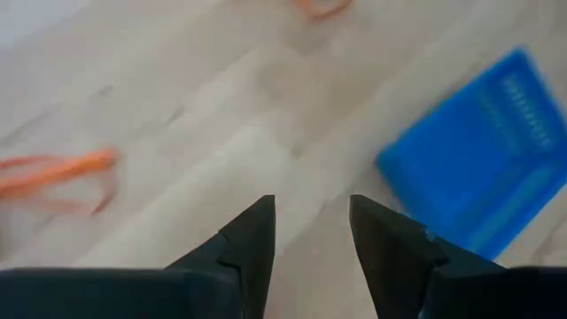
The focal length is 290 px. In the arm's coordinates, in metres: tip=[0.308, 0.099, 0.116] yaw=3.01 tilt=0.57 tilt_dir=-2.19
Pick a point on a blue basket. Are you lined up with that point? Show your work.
Blue basket: at (473, 167)
Going straight down, the gripper lands at: (255, 208)
Gap right in the image ~ 0.213 m
Gap up in the image ~ 0.038 m
Image right, in the arm's axes = (cos(yaw), sin(yaw)) = (cos(3.01), sin(3.01)) = (-0.991, 0.131)
Image up, in the arm's axes = (-sin(yaw), cos(yaw)) = (-0.131, -0.991)
Move = gap right * image right + gap up * image up = 0.213 * (-0.991, 0.131) + 0.038 * (-0.131, -0.991) = (-0.216, -0.010) m
Goal = tip + move = (0.308, 0.099) + (-0.216, -0.010) = (0.092, 0.089) m
Distance to move = sqrt((-0.216)**2 + (-0.010)**2) = 0.216 m
Lined up (within 0.02 m)? 0.216 >= 0.02, so no
